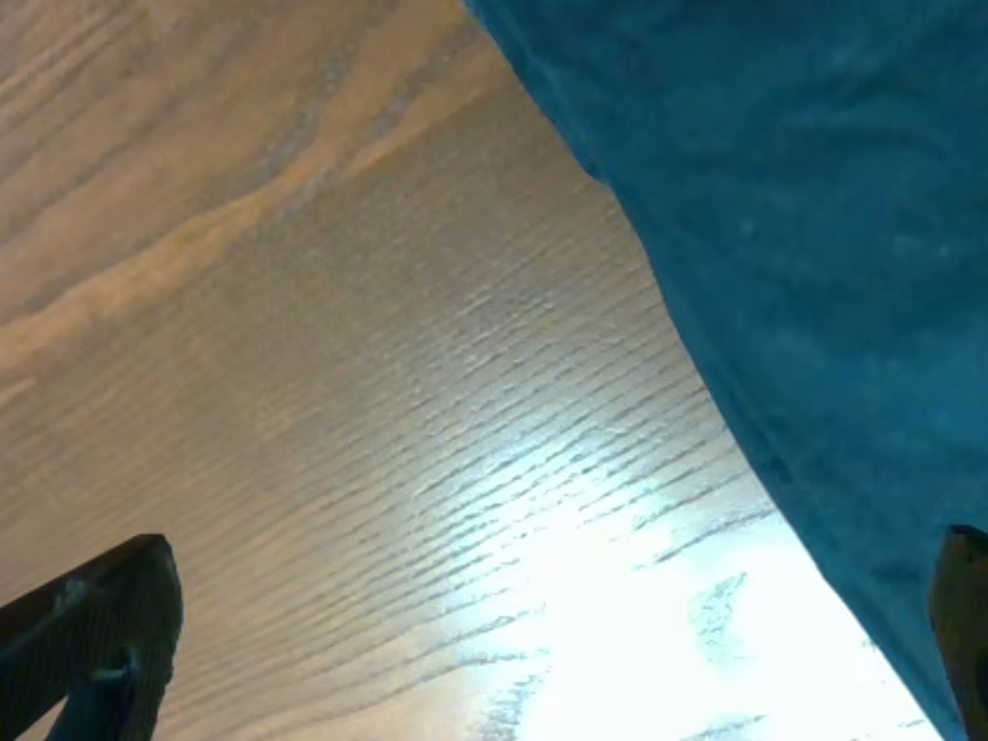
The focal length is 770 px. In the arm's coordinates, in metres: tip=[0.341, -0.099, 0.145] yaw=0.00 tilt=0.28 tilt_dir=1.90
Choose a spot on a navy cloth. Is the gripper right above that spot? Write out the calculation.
Navy cloth: at (928, 107)
Where the gripper would land: (595, 345)
Gap right in the picture ≈ 0.095 m
Gap up in the picture ≈ 0.075 m
Picture right, in the arm's axes = (cos(yaw), sin(yaw)) = (cos(0.00), sin(0.00)) = (1.000, 0.000)
Picture up, in the arm's axes = (-sin(yaw), cos(yaw)) = (0.000, 1.000)
Move = gap right × picture right + gap up × picture up = 0.095 × (1.000, 0.000) + 0.075 × (0.000, 1.000) = (0.095, 0.075) m
Target = tip + move = (0.341, -0.099) + (0.095, 0.075) = (0.436, -0.024) m
Length of the move = √(0.095² + 0.075²) = 0.121 m
Lined up (within 0.02 m)? 0.121 ≥ 0.02, so no
